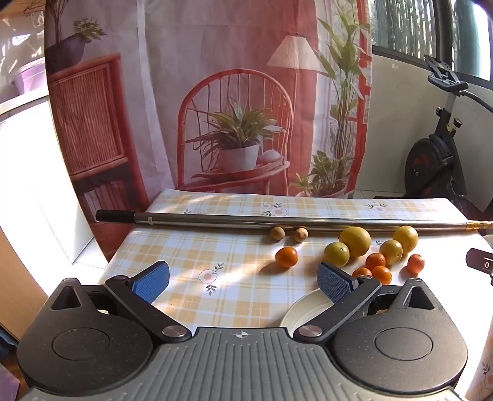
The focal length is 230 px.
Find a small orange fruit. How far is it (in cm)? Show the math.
Location: (286, 256)
Edges: (286, 246), (286, 268)
Size in the image = 268 - 246 = 22 px
Actual size ~ 3.6 cm
Depth = focal length * actual size / size in the image = 230 * 3.6 / 22 = 37.6 cm
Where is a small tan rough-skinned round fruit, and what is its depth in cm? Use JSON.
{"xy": [300, 236], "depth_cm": 42.4}
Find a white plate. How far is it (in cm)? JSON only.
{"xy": [310, 305], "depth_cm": 29.4}
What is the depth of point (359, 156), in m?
1.03
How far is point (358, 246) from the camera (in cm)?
36.3
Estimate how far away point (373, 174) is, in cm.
141.0
